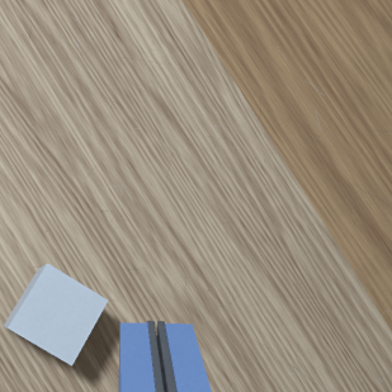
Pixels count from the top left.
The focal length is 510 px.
Is the point at (368, 115) located more distant from the camera compared to the cube at (56, 313)? Reply YES or NO.
YES
For this image, determine the depth of the point at (16, 364). (in meters)
0.224
Tell me the distance between the point at (246, 49) and the cube at (56, 313). (in meters)
0.194
Which one's nearer, the point at (113, 375) or the point at (246, 49)?
point at (113, 375)
